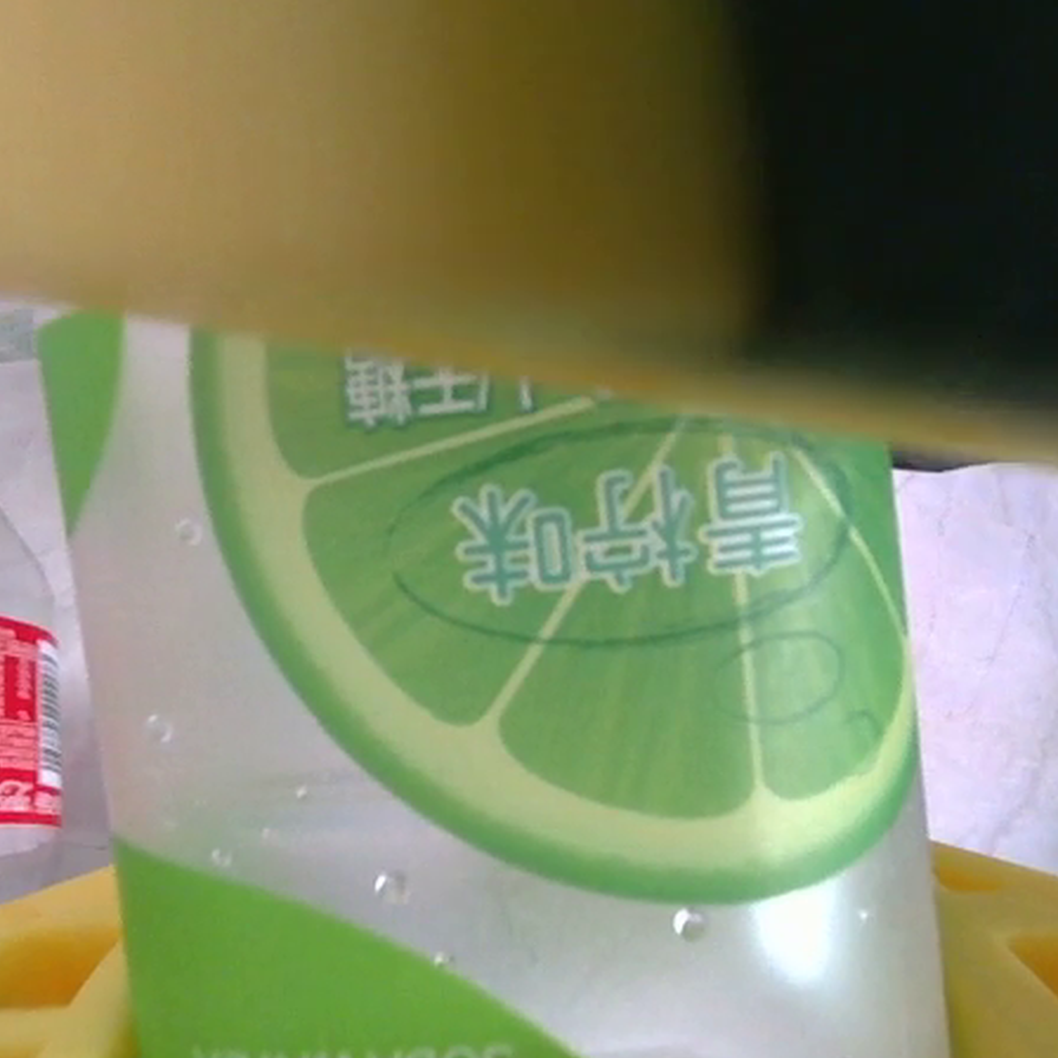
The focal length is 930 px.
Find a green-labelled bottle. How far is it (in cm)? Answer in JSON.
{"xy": [537, 671], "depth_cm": 5.3}
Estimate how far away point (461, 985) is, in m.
0.051
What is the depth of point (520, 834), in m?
0.052
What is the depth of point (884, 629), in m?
0.058
